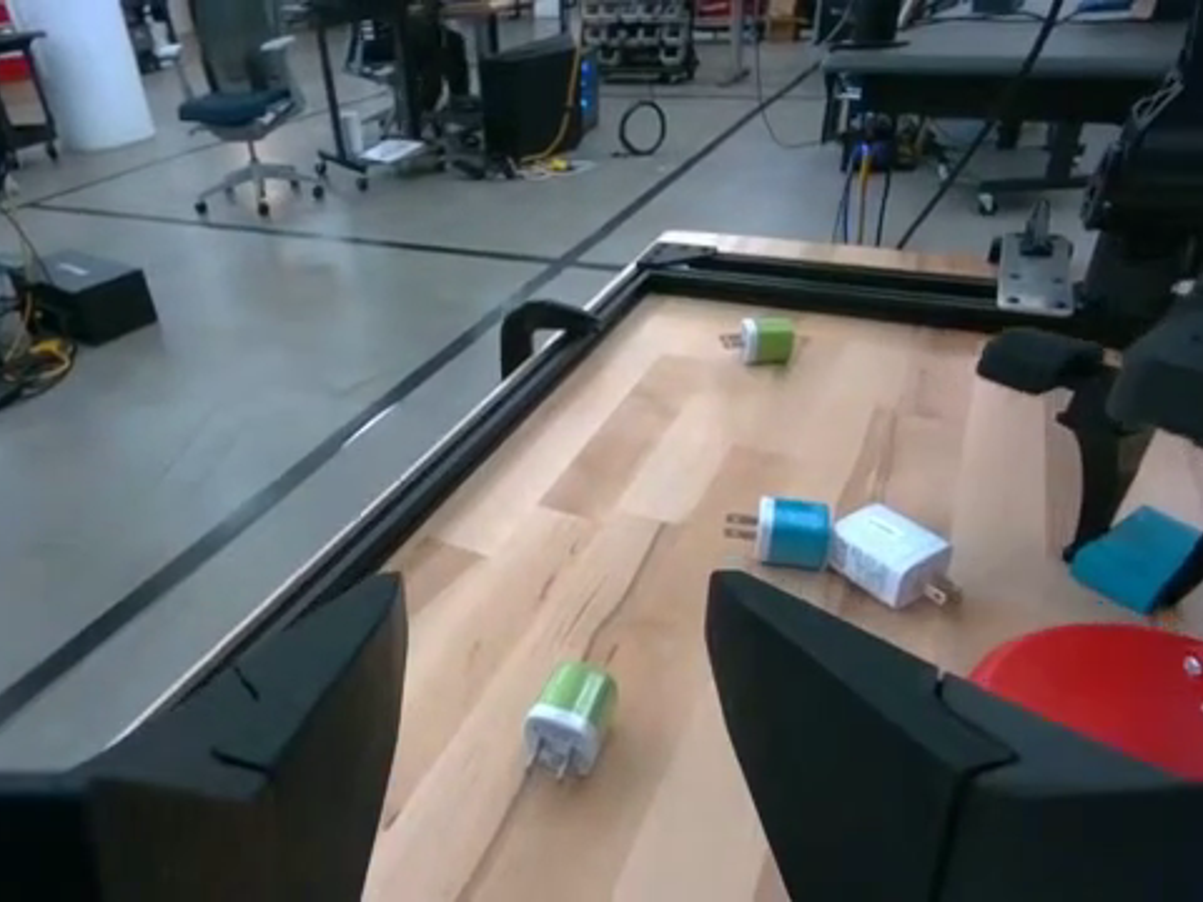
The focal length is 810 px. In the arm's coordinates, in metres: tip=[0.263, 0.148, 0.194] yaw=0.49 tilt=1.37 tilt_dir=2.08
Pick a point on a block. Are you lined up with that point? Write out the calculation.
Block: at (1139, 557)
Spot straight below the gripper: below the image
Gap right in the image ≈ 0.275 m
Gap up in the image ≈ 0.212 m
Image right, in the arm's axes = (cos(yaw), sin(yaw)) = (cos(0.49), sin(0.49)) = (0.882, 0.471)
Image up, in the arm's axes = (-sin(yaw), cos(yaw)) = (-0.471, 0.882)
Move = gap right × image right + gap up × image up = 0.275 × (0.882, 0.471) + 0.212 × (-0.471, 0.882) = (0.143, 0.317) m
New position = tip + move = (0.263, 0.148) + (0.143, 0.317) = (0.406, 0.465) m
Length of the move = √(0.143² + 0.317²) = 0.348 m
Lined up (within 0.02 m)? 0.348 ≥ 0.02, so no
